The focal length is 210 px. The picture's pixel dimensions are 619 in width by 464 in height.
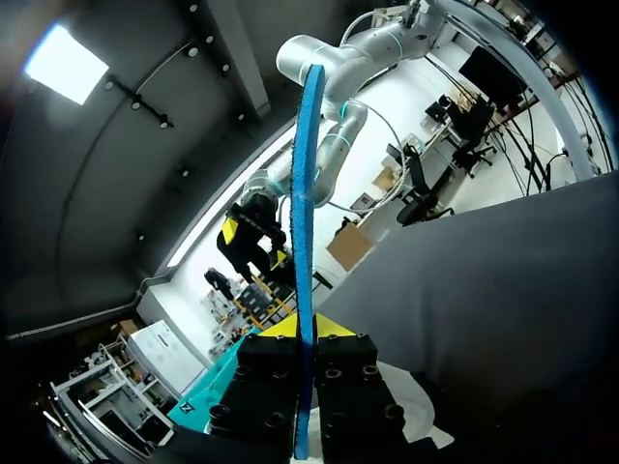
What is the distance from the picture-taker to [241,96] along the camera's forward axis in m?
2.391

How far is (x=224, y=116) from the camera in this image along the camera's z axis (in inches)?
104.63

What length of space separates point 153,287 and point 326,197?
3.798 m

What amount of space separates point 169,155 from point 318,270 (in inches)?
115.63

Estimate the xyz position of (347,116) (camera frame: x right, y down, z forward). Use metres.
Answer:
(0.146, -0.442, 0.645)

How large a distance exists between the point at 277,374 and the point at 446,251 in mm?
418

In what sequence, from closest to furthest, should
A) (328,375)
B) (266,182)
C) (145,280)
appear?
1. (328,375)
2. (266,182)
3. (145,280)

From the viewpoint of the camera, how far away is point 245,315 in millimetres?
2733

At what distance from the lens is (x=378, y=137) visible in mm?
3274

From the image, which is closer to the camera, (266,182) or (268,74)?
(266,182)

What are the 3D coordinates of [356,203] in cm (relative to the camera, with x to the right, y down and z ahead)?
(74.6, -51.6, 304.6)

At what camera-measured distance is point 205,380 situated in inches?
21.96

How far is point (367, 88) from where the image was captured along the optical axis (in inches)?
130.03

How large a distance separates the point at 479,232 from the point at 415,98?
465.1 centimetres

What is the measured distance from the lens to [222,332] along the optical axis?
123.96 inches

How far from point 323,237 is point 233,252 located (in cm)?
154.1

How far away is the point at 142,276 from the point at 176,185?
190.8 cm

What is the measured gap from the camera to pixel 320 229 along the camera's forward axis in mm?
3237

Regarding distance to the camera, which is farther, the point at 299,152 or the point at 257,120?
the point at 257,120

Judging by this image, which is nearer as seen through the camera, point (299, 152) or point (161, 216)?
point (299, 152)

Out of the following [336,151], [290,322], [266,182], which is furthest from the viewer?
[336,151]

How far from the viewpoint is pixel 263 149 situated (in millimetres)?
2918

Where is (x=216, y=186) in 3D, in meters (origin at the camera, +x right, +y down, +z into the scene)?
(-1.495, -0.835, 3.032)
